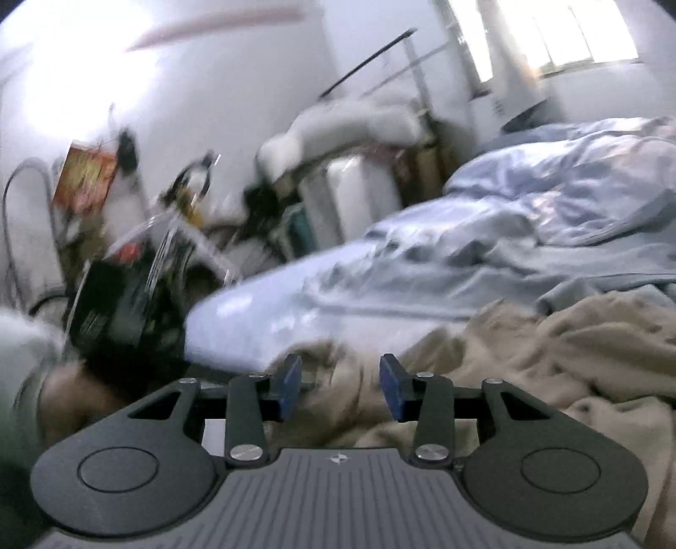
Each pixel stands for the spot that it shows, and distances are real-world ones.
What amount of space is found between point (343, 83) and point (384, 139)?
118.0 cm

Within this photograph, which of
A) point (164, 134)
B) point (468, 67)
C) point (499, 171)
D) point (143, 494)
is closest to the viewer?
point (143, 494)

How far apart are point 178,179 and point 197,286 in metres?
0.55

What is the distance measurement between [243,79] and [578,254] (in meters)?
2.25

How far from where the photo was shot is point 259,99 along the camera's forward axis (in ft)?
6.19

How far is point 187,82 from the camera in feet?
5.38

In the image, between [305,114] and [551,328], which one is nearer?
[551,328]

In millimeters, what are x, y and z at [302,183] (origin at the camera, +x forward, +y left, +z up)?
(1467, 170, 493)

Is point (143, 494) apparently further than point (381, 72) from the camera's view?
No

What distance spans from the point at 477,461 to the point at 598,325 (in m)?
0.17

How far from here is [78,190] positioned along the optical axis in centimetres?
140.6

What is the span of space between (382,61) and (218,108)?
3.660 feet

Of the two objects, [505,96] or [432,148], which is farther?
[432,148]

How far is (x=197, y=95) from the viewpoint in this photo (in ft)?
5.56

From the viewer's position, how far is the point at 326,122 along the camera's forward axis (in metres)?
1.28

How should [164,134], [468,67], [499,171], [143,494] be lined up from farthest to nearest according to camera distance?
1. [164,134]
2. [468,67]
3. [499,171]
4. [143,494]

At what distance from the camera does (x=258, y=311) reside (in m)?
0.64

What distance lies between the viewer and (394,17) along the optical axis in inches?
54.52

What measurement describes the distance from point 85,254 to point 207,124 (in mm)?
1136

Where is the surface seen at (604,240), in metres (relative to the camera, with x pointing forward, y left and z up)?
(0.404, -0.470, 0.080)

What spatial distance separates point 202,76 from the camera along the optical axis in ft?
5.50

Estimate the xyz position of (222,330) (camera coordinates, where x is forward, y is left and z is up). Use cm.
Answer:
(58.6, 22.4, -8.7)

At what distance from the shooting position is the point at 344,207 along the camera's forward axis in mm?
1281
